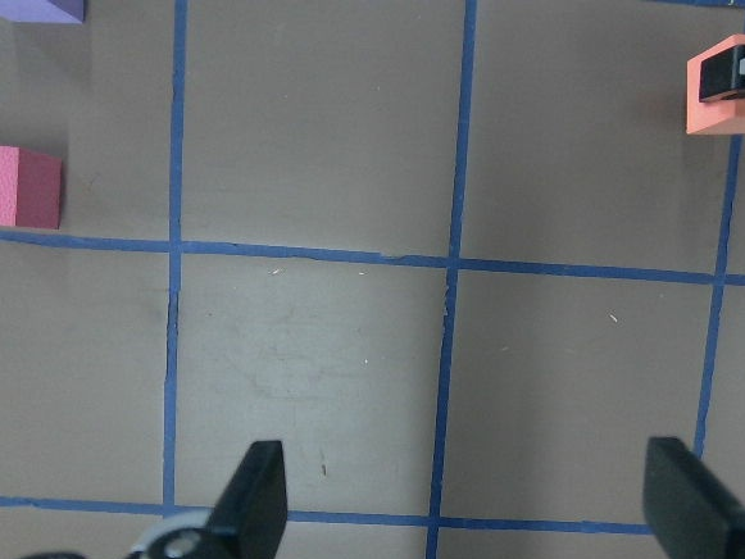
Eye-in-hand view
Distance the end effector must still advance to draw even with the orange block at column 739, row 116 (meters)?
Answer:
About 0.320 m
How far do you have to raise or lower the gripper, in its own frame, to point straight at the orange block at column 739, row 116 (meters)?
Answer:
Up by 0.117 m
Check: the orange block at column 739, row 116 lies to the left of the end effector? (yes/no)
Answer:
No
